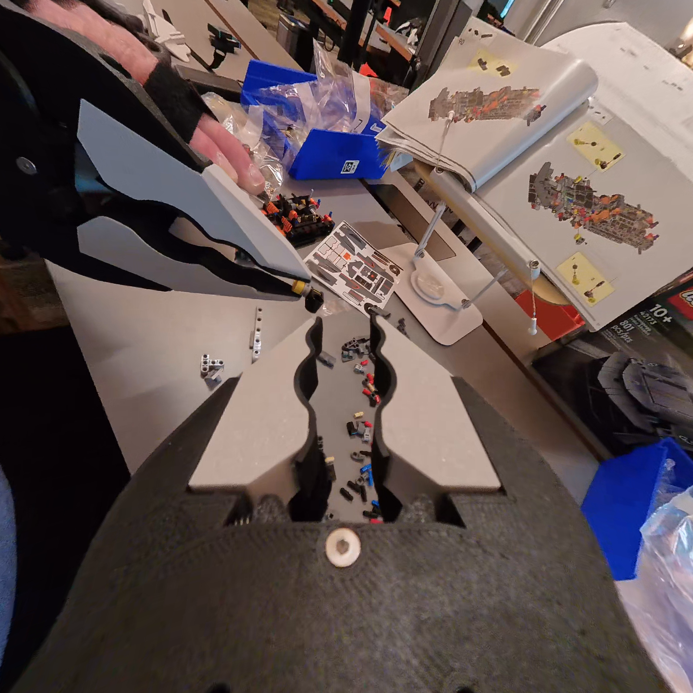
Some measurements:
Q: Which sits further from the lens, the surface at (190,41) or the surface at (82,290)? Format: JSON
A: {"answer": "surface at (190,41)"}
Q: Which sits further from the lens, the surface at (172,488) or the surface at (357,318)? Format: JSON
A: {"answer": "surface at (357,318)"}
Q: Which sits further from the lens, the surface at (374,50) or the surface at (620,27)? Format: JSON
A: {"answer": "surface at (374,50)"}
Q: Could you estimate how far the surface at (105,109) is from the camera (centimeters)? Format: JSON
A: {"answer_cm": 10.1}
